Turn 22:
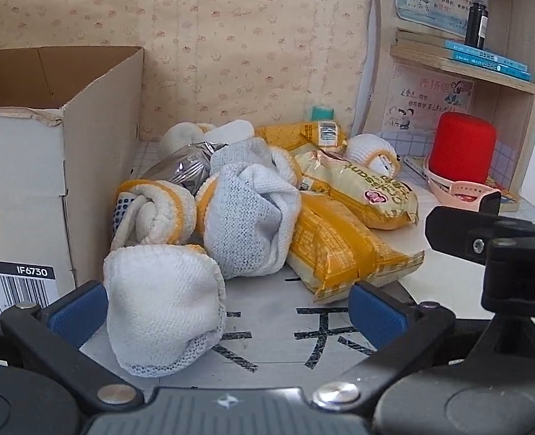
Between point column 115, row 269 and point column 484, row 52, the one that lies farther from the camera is point column 484, row 52.
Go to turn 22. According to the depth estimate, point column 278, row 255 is 229 mm from the camera.
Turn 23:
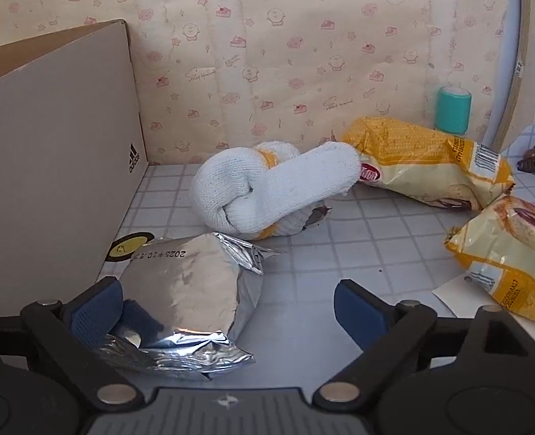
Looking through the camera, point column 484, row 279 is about 156 mm away.
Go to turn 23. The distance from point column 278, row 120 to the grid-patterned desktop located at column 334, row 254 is 121 mm.
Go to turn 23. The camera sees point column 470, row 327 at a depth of 84 mm.
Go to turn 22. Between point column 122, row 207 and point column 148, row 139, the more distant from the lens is point column 148, row 139.
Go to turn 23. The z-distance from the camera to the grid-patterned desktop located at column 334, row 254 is 204 mm.
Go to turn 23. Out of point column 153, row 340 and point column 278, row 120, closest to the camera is point column 153, row 340.
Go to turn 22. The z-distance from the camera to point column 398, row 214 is 281 mm.
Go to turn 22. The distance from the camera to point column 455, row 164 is 386 mm.
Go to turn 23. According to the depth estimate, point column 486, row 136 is 279 mm from the camera.
